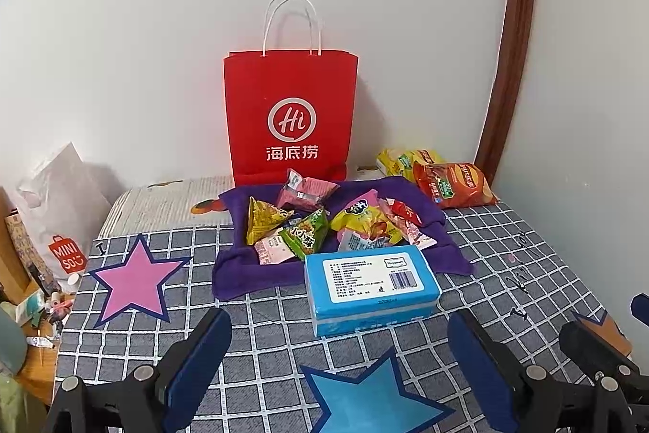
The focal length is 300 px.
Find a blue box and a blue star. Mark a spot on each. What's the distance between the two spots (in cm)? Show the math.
Blue box: pixel (356, 290), depth ≈ 33.1 cm
Blue star: pixel (369, 420), depth ≈ 25.9 cm
Difference in the image plane ≈ 12.8 cm
Depth difference = 33.1 - 25.9 = 7.2 cm
Straight-line distance = sqrt(difference in the image plane^2 + depth difference^2) = sqrt(12.8^2 + 7.2^2) = 14.7 cm
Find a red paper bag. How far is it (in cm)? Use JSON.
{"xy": [290, 102], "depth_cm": 45.9}
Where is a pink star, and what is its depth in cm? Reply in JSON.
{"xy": [135, 282], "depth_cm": 36.3}
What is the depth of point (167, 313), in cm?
33.4
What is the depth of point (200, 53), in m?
0.45
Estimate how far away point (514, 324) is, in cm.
36.4
